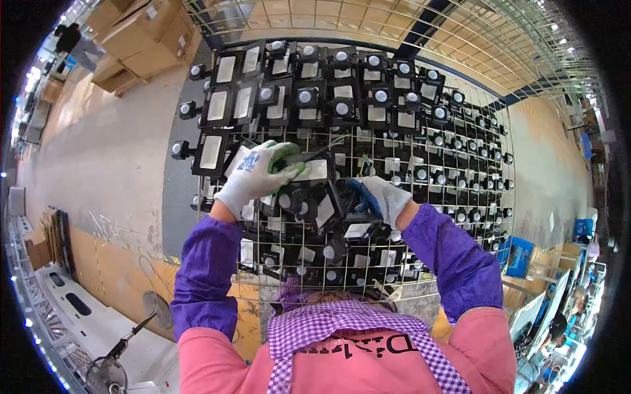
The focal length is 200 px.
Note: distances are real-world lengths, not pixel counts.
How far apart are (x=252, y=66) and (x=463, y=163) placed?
0.693 metres

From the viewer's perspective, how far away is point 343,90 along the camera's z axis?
400 mm

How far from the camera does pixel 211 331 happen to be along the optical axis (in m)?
0.203

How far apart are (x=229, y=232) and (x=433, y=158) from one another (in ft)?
1.843

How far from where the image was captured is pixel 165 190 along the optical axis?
122.0cm

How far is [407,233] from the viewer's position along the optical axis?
0.313 m

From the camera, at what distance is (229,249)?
29.2 cm

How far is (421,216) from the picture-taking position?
29.9cm

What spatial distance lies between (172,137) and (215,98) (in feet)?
3.904

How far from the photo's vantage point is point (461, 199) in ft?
1.807

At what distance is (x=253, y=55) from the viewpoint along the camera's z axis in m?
0.407

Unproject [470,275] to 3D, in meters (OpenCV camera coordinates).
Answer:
(0.255, 0.122, 0.238)

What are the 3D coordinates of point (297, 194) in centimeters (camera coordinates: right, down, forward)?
(-2.6, -0.9, 33.0)

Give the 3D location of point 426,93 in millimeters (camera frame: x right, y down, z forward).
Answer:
(291, -276, 408)

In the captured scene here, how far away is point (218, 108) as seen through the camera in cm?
39.4
